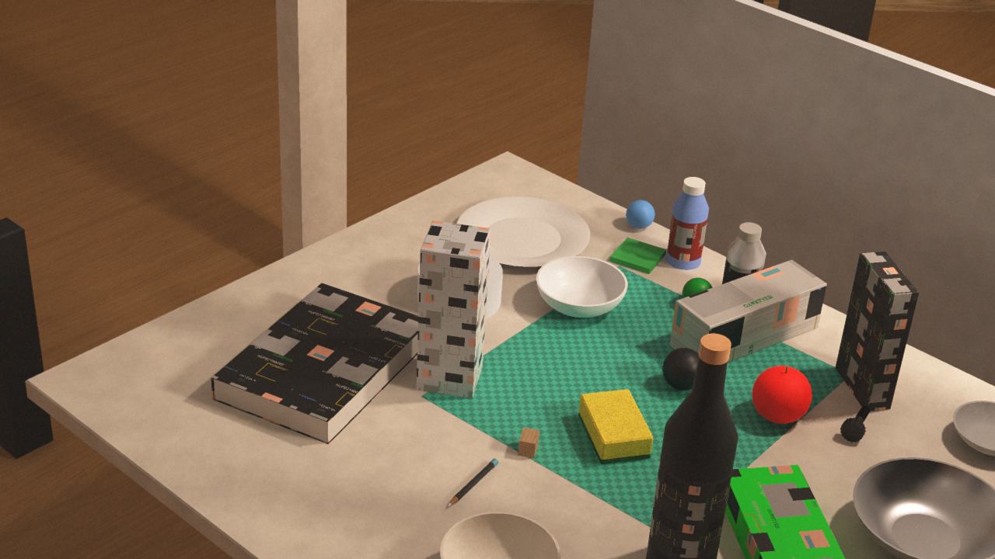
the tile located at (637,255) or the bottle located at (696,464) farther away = tile
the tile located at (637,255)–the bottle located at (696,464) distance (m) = 0.7
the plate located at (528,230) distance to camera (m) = 2.2
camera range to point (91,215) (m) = 3.8
